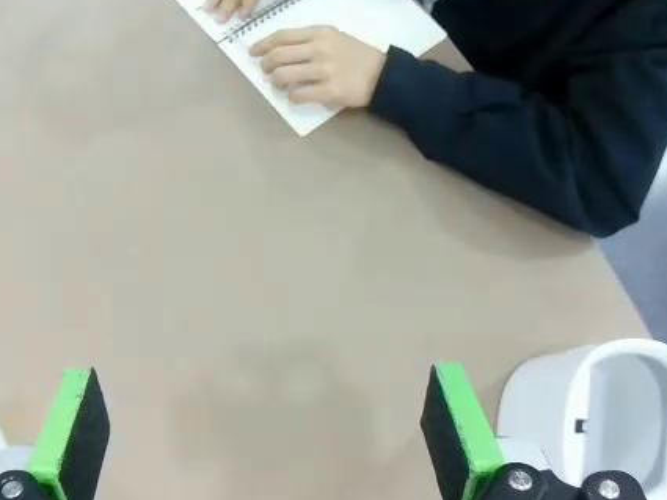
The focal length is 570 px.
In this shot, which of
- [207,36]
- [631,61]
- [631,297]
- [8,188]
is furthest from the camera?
[631,297]

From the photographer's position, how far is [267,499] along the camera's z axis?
1.513ft

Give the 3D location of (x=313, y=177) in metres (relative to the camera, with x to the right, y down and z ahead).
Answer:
(-0.019, -0.068, 0.537)

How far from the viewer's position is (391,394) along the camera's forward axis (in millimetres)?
493

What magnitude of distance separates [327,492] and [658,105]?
1.491ft

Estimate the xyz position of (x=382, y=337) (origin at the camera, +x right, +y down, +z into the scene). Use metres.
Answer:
(0.044, 0.078, 0.506)

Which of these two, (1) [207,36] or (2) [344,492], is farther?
(1) [207,36]

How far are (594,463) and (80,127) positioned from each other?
1.991 ft

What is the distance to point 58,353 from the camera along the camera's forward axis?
0.474 meters

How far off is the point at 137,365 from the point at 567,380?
0.357m

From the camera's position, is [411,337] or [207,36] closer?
[411,337]

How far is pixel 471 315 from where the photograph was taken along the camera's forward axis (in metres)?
0.517

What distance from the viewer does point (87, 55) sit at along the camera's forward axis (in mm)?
550

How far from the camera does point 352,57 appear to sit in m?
0.510

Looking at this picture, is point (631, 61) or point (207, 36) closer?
point (631, 61)

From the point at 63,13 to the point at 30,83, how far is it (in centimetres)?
9.6

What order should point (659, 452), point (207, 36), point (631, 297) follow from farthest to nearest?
1. point (631, 297)
2. point (207, 36)
3. point (659, 452)

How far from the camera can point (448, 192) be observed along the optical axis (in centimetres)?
54.5

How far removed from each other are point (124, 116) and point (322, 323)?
28.3 centimetres

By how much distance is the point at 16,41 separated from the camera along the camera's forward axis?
547mm

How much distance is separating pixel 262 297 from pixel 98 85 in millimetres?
282

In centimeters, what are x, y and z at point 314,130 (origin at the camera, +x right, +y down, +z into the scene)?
(-1.8, -11.6, 54.9)

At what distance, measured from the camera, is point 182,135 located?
537mm
